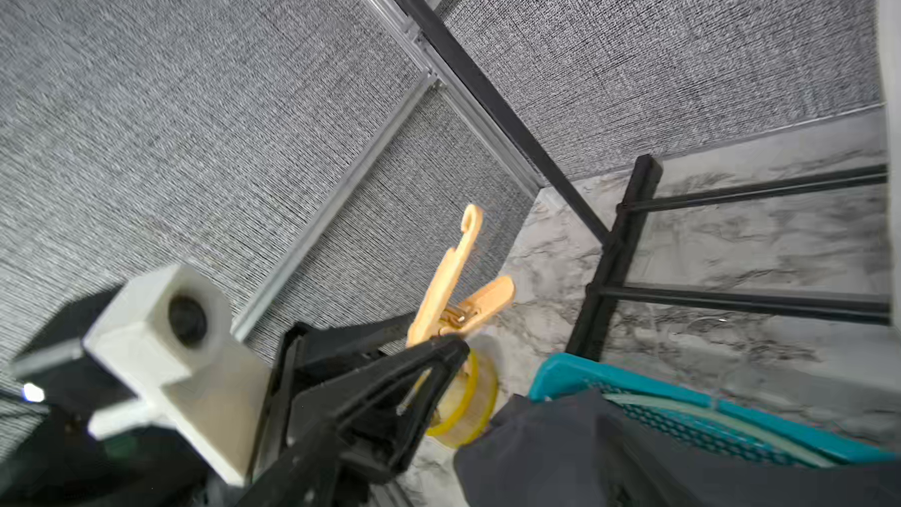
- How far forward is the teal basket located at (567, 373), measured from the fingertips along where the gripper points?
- 231 millimeters
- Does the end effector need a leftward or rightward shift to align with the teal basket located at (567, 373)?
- right
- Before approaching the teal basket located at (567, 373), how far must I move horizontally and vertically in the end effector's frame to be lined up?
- right 116 millimeters, down 214 millimeters
